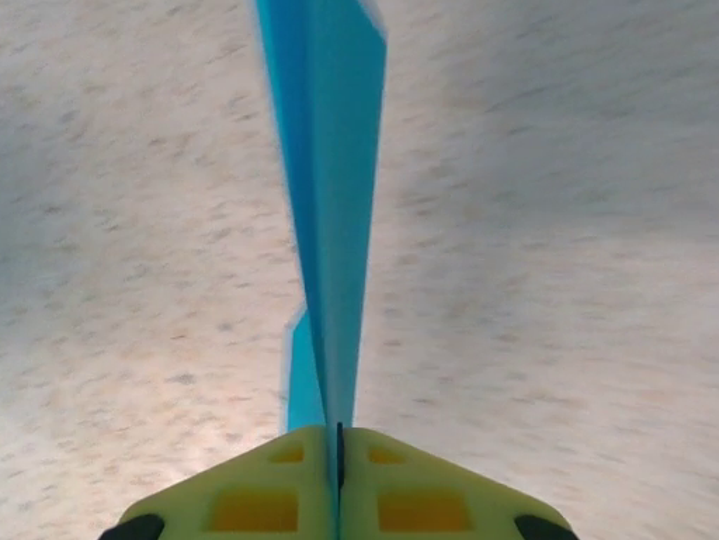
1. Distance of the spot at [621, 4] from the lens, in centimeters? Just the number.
17.5
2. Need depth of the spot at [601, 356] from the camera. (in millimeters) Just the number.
180
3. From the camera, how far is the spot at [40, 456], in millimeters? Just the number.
226
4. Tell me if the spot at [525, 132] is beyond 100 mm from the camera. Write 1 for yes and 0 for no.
1
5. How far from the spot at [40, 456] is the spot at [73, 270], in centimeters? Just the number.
8.1
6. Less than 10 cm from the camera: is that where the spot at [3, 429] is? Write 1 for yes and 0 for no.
0
